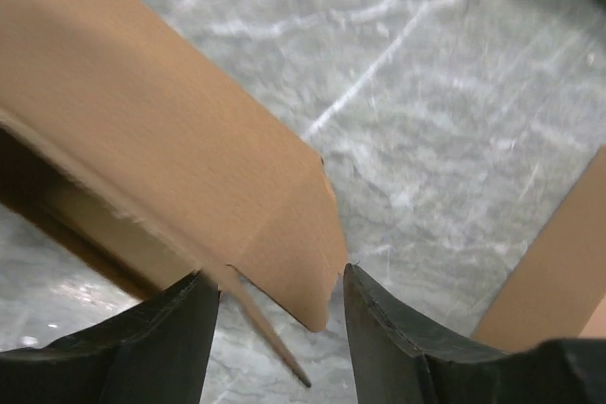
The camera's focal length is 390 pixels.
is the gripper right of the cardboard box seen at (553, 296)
nope
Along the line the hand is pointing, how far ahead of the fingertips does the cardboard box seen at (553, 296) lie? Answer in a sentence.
The gripper's remaining advance to be level with the cardboard box seen at (553, 296) is 0.024 m.
